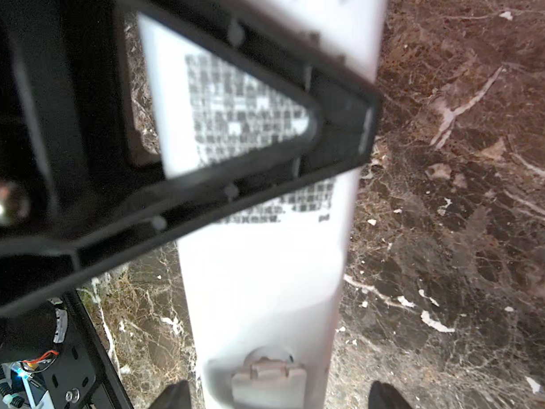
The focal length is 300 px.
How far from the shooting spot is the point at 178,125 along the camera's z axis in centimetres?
6.3

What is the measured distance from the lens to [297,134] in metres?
0.064

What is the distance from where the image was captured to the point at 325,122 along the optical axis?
0.202 feet

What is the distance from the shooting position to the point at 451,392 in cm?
18.2

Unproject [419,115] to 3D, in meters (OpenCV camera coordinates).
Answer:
(0.117, -0.065, 0.241)

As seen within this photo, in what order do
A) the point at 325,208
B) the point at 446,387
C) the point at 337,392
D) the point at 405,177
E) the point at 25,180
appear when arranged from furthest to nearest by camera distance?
the point at 405,177 → the point at 337,392 → the point at 446,387 → the point at 325,208 → the point at 25,180

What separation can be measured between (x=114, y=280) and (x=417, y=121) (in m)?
0.344

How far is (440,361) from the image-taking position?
0.189 m

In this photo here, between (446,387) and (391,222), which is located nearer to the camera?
(446,387)

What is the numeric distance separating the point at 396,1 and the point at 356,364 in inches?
11.45

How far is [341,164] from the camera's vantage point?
0.209ft

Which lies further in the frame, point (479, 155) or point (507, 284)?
point (479, 155)

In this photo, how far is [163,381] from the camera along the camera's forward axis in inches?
10.86

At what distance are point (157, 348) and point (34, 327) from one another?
0.144 m

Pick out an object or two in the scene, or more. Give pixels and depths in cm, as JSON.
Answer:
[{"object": "closed cover latch", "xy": [267, 381], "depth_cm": 9.4}]

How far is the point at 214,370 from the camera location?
0.306 feet

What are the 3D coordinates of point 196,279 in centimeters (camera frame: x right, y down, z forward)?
(-2.1, 2.0, 8.1)

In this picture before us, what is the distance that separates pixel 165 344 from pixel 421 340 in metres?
0.230
